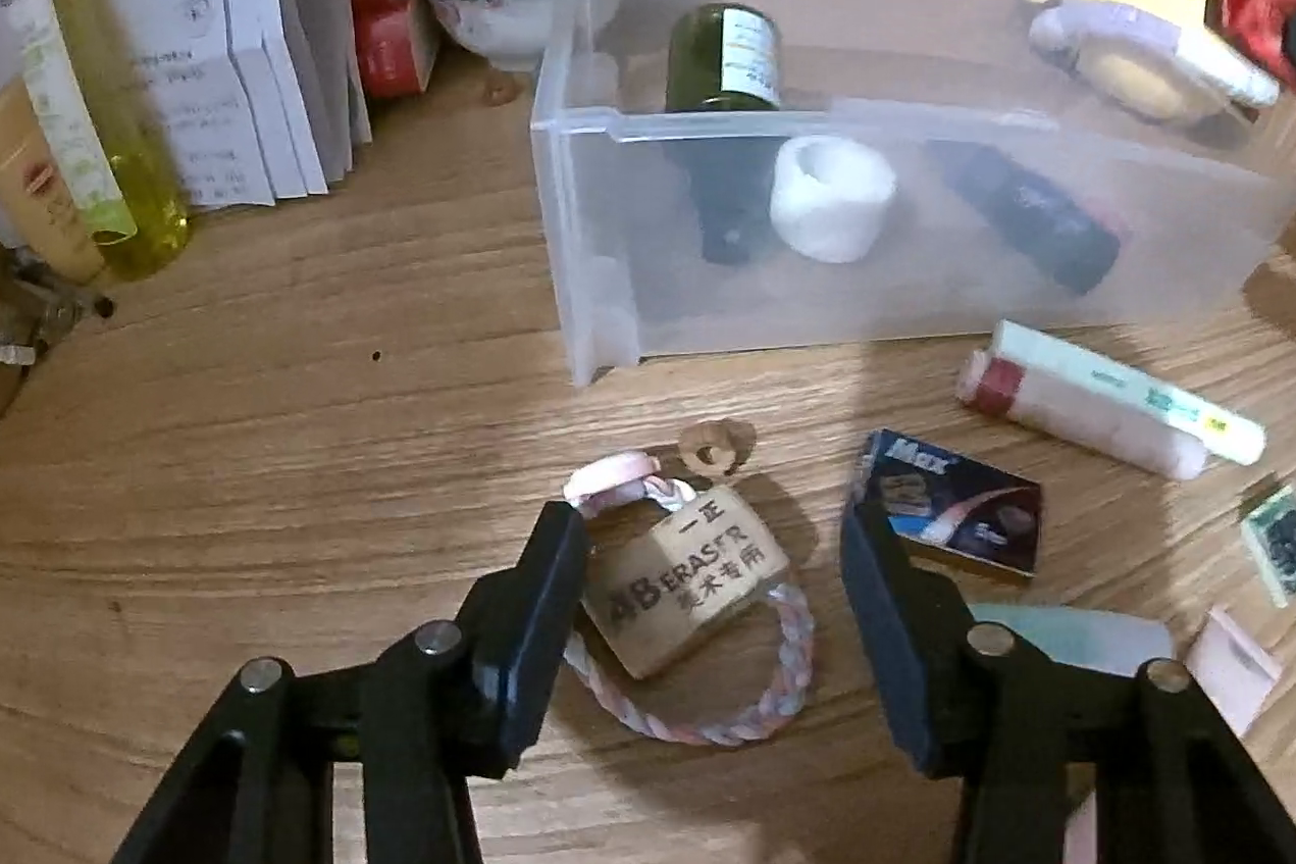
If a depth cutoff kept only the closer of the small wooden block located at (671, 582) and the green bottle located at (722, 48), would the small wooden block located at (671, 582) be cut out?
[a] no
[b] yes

a

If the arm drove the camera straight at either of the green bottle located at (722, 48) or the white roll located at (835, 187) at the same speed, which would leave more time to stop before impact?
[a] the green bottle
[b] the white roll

a

